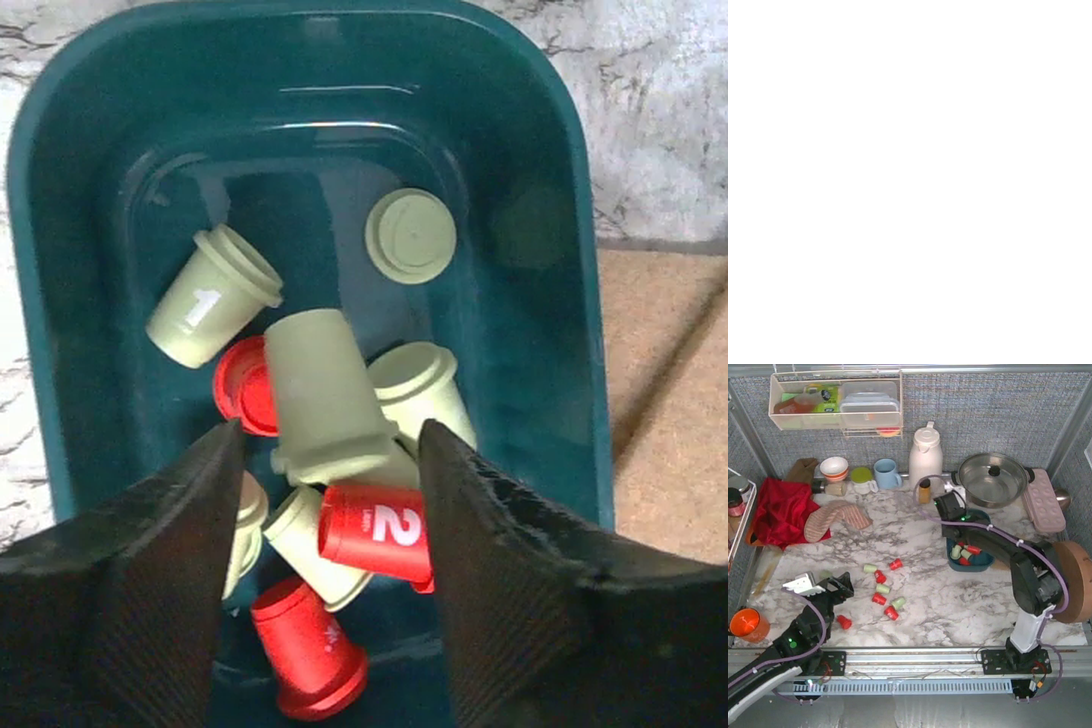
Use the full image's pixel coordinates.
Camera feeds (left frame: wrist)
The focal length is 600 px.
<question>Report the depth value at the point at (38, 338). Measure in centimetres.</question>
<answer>15.2 cm</answer>
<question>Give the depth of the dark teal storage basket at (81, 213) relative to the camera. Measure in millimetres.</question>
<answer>184 mm</answer>
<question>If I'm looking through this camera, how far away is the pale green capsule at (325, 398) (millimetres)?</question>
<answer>147 mm</answer>
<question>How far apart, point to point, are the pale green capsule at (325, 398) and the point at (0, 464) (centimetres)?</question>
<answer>14.4 cm</answer>
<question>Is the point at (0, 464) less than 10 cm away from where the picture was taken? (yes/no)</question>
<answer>No</answer>
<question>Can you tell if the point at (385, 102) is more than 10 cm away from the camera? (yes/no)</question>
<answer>Yes</answer>
